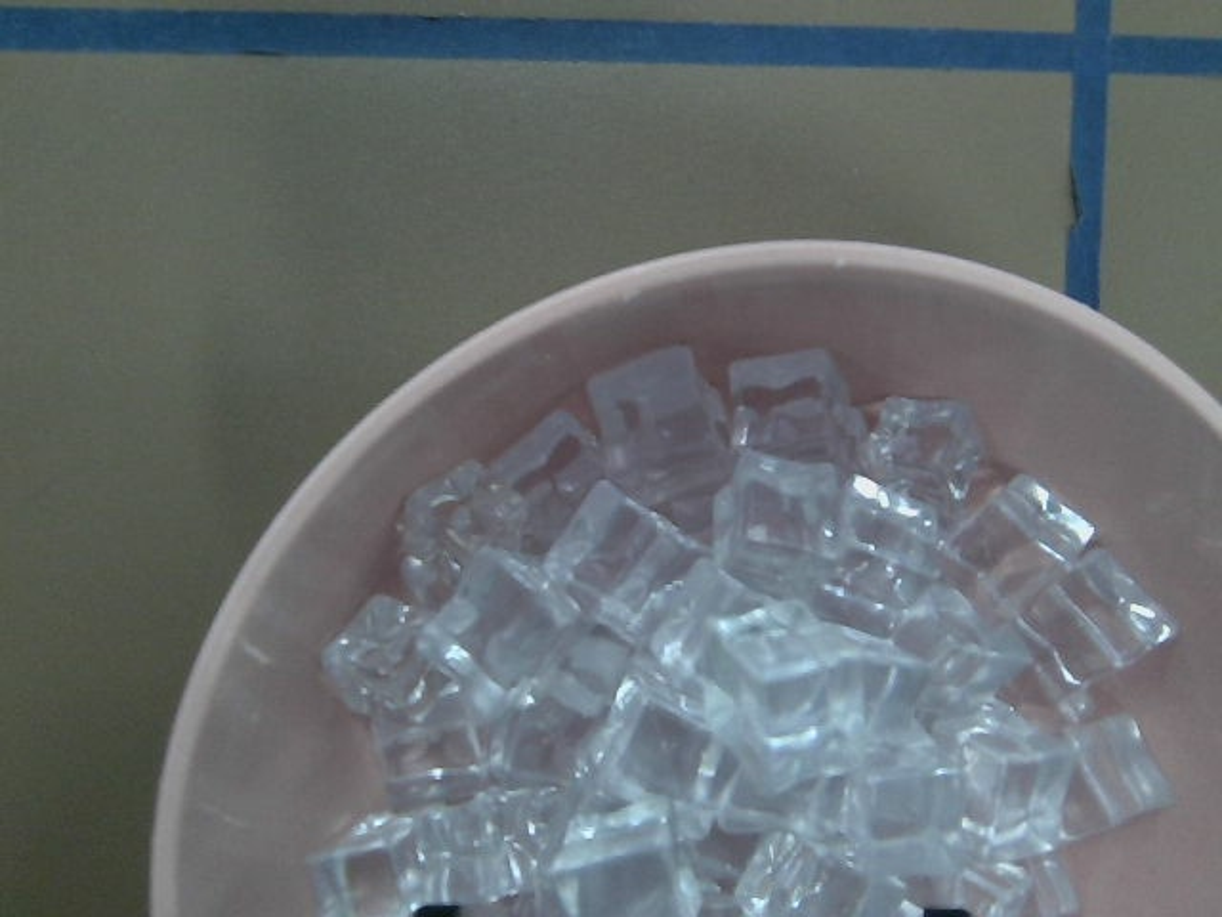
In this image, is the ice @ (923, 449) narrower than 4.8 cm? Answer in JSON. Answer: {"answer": true}
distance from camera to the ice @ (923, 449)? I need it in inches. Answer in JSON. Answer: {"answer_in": 7.3}
